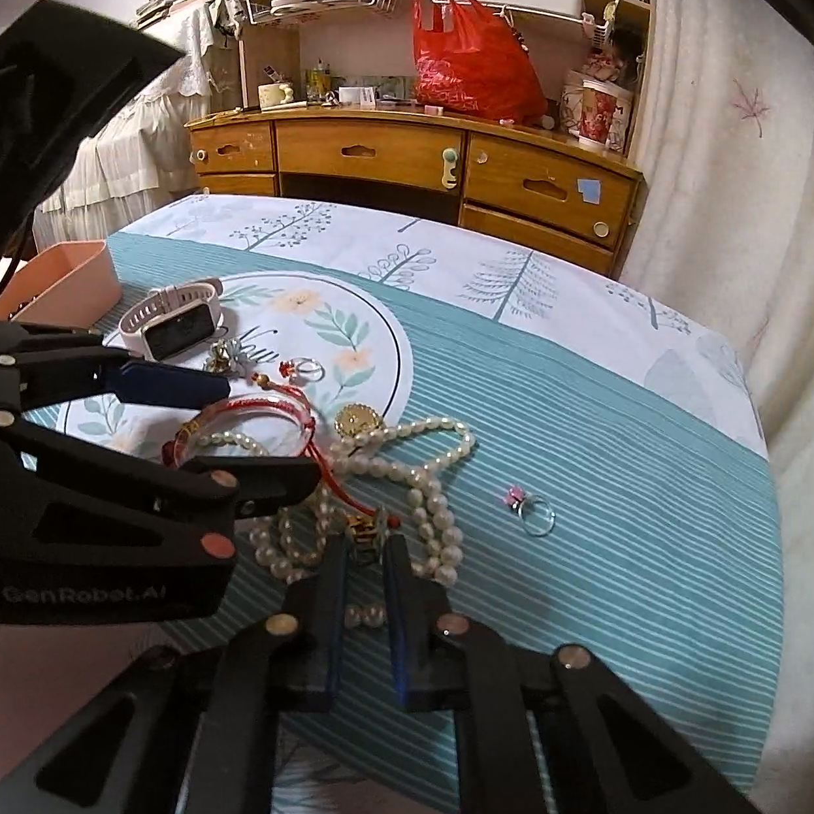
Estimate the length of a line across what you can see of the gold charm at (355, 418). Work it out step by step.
True span ≈ 2.0 cm
Endpoints: (334, 424), (378, 412)
Span in the image = √((378 − 334)² + (424 − 412)²) = 46 px
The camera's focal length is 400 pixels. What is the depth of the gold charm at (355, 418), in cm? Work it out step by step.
Depth = focal length × true span ÷ span in the image = 400 × 2.0 ÷ 46 = 17.4 cm
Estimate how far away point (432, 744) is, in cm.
9.6
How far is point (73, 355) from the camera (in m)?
0.113
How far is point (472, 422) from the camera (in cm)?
17.7
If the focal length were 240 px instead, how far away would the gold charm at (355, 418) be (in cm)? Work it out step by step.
Depth = focal length × true span ÷ span in the image = 240 × 2.0 ÷ 46 = 10.4 cm
